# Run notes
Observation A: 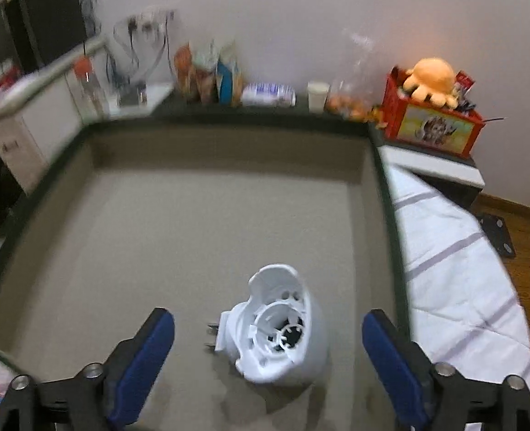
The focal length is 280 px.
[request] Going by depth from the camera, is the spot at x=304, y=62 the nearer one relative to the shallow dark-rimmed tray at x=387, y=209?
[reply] no
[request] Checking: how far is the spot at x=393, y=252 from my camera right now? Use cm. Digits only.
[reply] 15
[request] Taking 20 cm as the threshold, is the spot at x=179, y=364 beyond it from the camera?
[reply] no
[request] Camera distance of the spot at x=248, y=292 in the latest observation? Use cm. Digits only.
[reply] 18
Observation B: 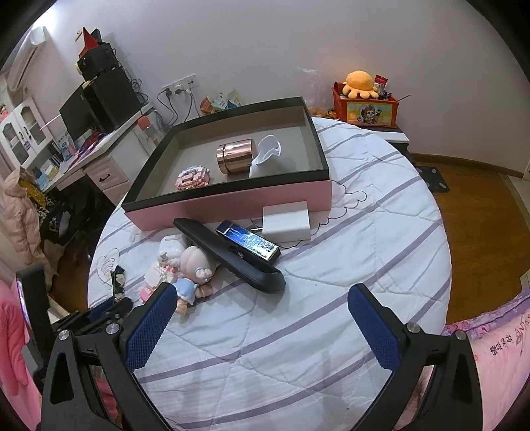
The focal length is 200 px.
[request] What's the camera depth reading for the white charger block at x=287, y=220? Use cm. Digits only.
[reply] 21
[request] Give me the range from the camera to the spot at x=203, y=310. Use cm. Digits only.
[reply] 19
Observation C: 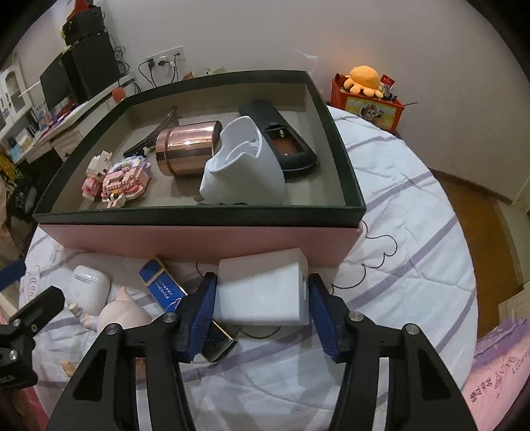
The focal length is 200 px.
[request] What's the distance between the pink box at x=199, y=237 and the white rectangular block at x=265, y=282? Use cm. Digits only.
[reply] 4
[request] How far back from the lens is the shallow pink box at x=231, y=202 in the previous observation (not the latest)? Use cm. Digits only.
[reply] 23
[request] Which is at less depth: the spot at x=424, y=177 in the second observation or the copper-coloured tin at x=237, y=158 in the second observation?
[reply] copper-coloured tin at x=237, y=158 in the second observation
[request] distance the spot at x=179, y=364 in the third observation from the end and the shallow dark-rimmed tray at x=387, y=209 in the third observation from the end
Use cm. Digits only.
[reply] 16
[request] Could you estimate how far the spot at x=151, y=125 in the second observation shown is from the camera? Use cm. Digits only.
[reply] 95
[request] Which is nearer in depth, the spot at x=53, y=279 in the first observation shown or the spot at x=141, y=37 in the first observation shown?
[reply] spot at x=53, y=279 in the first observation shown
